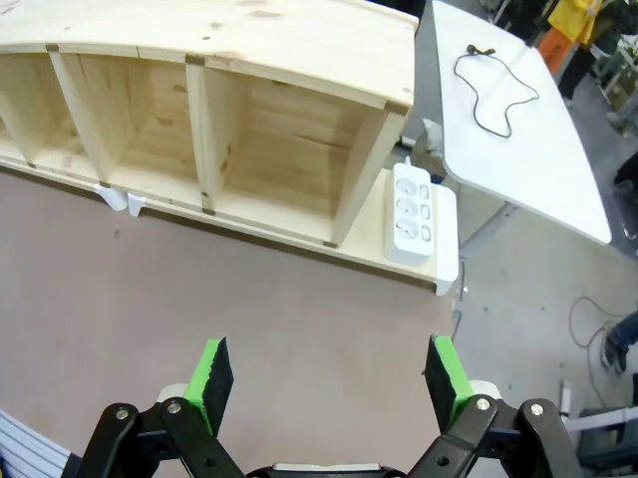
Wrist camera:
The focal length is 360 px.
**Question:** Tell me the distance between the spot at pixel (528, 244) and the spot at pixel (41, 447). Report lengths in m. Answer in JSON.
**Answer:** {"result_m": 2.319}

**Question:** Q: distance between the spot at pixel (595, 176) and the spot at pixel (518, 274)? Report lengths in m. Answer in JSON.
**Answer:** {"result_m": 1.744}

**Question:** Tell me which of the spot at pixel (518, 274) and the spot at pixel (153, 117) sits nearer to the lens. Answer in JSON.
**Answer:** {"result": "spot at pixel (153, 117)"}

